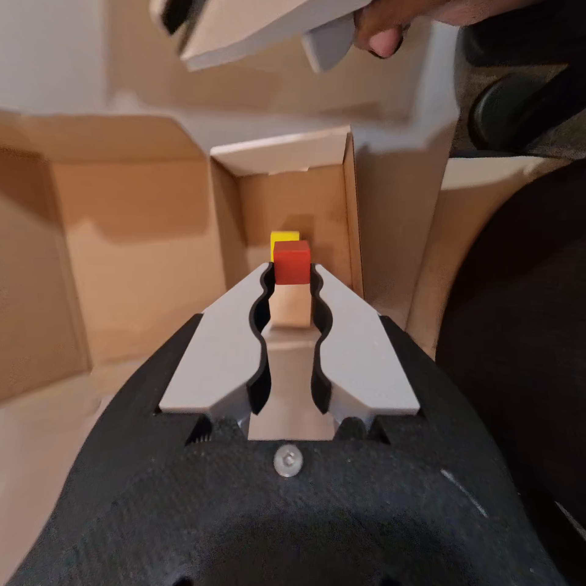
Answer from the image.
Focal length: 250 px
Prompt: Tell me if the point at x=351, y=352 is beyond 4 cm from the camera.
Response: yes

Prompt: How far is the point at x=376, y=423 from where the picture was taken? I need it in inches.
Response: 2.5 in

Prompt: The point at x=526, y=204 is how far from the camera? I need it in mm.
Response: 250 mm

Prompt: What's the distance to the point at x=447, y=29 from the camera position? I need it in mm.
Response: 196 mm

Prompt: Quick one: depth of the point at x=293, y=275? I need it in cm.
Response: 13.7 cm

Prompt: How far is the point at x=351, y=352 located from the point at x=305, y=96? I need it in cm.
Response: 24.1 cm

